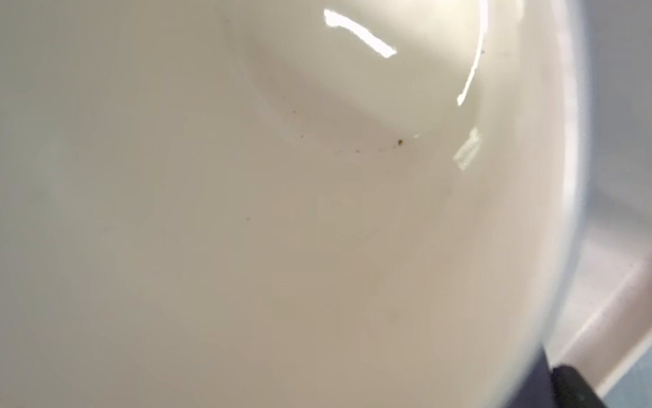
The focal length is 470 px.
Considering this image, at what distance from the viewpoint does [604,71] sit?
101 mm

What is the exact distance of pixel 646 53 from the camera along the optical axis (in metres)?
0.10

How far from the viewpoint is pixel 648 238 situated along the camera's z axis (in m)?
0.12

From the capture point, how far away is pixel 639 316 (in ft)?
0.39

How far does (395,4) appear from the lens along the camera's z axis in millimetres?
107

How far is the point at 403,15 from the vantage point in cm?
10.8
